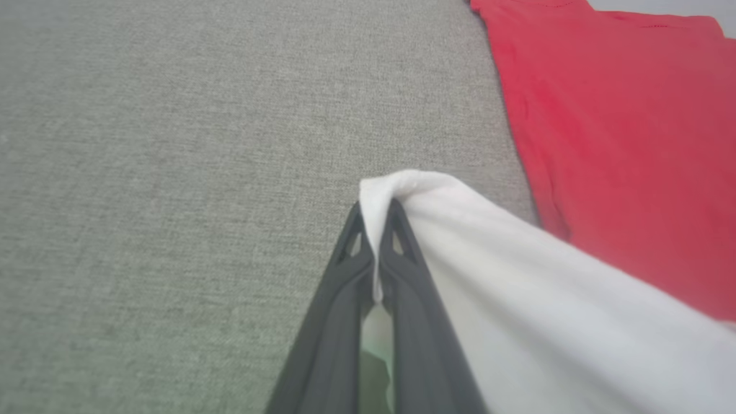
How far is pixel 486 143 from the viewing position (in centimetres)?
16.5

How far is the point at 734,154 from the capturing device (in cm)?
16.9

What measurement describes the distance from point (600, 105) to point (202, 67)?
22.2 cm

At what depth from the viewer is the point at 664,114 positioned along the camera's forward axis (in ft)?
0.613

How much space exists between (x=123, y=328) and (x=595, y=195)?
18.3cm

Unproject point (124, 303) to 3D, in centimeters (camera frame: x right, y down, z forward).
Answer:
(-7.7, 3.1, 11.7)

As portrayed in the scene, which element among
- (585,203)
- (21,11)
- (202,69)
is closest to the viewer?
(585,203)

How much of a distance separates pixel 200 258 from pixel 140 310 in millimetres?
23

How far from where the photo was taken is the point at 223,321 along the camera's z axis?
0.378 ft

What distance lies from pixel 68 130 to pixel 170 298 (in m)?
0.100

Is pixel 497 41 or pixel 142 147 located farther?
pixel 497 41

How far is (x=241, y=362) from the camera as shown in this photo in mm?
110

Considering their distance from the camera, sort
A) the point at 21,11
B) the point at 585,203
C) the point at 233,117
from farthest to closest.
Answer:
the point at 21,11 → the point at 233,117 → the point at 585,203

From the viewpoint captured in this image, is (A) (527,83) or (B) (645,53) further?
(B) (645,53)

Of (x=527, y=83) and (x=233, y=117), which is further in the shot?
(x=527, y=83)

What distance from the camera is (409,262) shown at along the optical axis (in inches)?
3.12

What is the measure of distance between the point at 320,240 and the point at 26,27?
239 millimetres

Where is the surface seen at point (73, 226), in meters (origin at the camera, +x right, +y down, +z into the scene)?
(-0.106, 0.007, 0.130)

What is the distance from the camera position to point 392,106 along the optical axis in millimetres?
177

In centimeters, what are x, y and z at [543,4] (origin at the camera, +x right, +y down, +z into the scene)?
(14.7, -17.0, 27.2)

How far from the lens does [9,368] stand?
105mm

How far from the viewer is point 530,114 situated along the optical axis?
17.7 centimetres

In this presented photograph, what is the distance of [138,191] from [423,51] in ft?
0.555
